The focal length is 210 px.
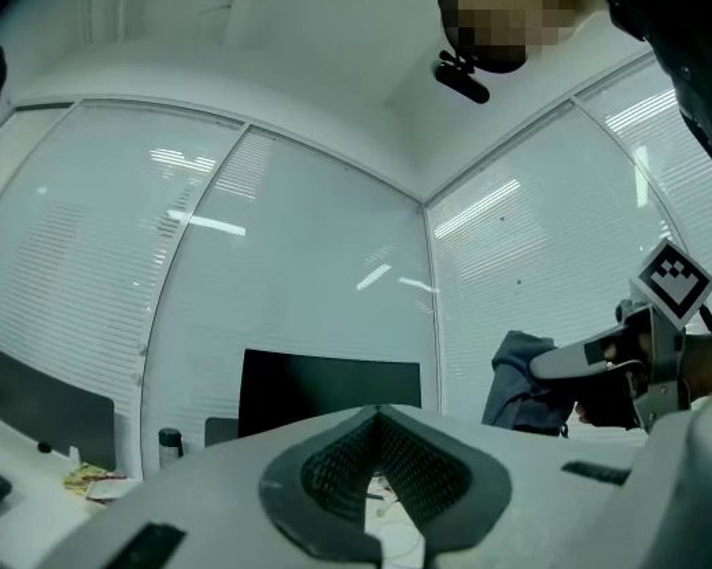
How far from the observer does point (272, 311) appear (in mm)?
743

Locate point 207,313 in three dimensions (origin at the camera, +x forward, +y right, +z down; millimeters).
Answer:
(631, -510, 90)

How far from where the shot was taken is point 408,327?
103.5 centimetres

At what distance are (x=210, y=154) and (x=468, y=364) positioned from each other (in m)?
1.636

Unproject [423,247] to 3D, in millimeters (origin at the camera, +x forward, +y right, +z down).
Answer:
(1343, 448, -255)

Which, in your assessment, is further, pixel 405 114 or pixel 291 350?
pixel 405 114

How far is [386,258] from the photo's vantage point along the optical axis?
113.0cm

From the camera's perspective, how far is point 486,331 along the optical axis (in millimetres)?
870

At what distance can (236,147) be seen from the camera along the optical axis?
2.992 ft

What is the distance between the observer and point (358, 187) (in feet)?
4.048

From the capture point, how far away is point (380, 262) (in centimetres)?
109.6

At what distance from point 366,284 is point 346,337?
288 mm

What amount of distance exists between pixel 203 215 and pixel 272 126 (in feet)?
2.399

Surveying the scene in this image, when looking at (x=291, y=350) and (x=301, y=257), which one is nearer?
(x=291, y=350)

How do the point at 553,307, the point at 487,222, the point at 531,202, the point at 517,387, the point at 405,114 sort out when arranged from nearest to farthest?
the point at 517,387 < the point at 553,307 < the point at 531,202 < the point at 487,222 < the point at 405,114

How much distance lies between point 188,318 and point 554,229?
1.473 m

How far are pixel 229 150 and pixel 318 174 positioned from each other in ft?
1.596

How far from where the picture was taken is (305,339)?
76.6 centimetres

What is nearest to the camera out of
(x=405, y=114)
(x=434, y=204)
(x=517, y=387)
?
(x=517, y=387)

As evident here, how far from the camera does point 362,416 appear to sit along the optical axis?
9.1 cm

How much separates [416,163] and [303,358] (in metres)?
1.871

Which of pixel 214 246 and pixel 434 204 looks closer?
pixel 214 246

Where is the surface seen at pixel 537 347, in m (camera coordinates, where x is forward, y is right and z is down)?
(0.172, 0.197, 0.066)
